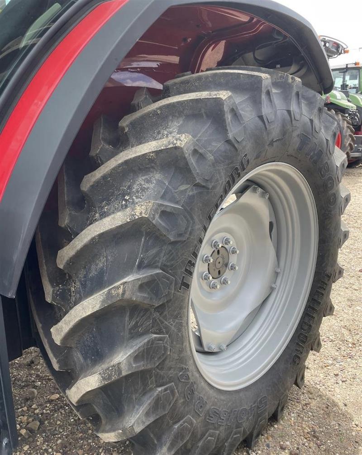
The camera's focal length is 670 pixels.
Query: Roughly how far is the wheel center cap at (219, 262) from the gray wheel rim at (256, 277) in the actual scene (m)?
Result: Roughly 0.253 m
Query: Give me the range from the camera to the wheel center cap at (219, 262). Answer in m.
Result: Roughly 2.601 m
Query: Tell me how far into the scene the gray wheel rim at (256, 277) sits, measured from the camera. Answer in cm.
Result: Roughly 278.0 cm
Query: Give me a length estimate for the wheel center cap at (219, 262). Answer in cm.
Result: Roughly 12.6 cm
